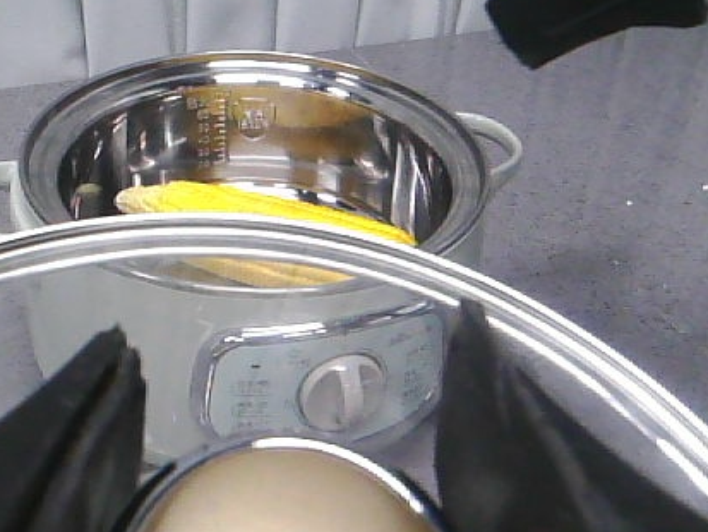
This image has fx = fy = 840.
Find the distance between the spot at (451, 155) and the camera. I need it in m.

0.447 m

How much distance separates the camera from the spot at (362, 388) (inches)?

14.4 in

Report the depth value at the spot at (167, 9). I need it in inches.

29.9 in

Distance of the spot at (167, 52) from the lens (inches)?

31.0 in

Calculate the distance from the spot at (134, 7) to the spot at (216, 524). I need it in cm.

71.9 cm

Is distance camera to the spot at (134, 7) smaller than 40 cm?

No

